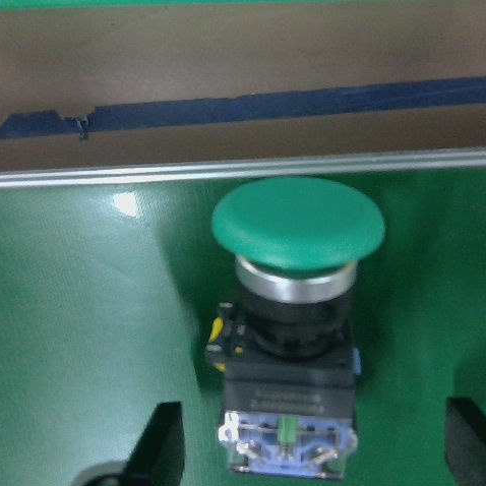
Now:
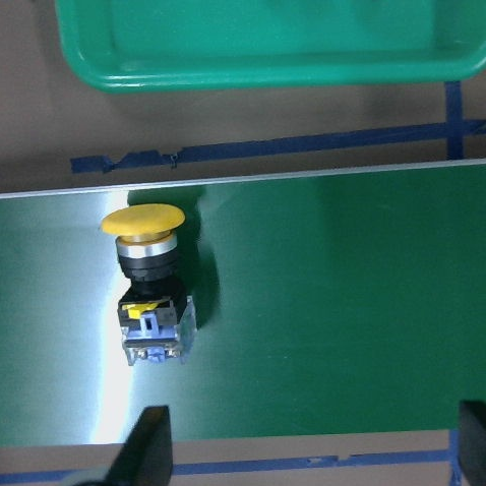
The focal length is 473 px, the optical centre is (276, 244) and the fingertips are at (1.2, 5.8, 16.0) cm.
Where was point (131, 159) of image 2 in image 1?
[16, 124]
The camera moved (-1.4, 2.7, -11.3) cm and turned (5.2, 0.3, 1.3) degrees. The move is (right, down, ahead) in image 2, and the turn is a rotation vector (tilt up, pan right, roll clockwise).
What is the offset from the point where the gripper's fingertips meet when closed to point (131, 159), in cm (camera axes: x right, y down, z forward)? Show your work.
Same point in image 1: (16, 124)
Lens distortion: small
Corrected for the turn = (16, 124) rotated by (-5.2, -0.3, -1.3) degrees = (15, 174)
Shift in x = 15 - 131 = -116 px
Pixels from centre = 15 - 276 = -261 px
Depth = (focal length * move right - pixels from centre * move ahead) / shift = (473 * (-1.4) - (-261) * (-11.3)) / (-116) = (-662.2 - 2949.3) / (-116) = -3611.5 / (-116) = 31.1 cm
Right of the camera = (x - centre x) * depth / focal length = (131 - 276) * 31.1 / 473 = -9.5 cm
Down from the camera = (y - centre y) * depth / focal length = (159 - 244) * 31.1 / 473 = -5.6 cm
Offset = (right, down, depth) - fingertips = (-9.5, -5.6, 31.1) - (1.2, 5.8, 16.0) = (-10.7, -11.4, 15.1) cm
Is that point where the fingertips would close? no
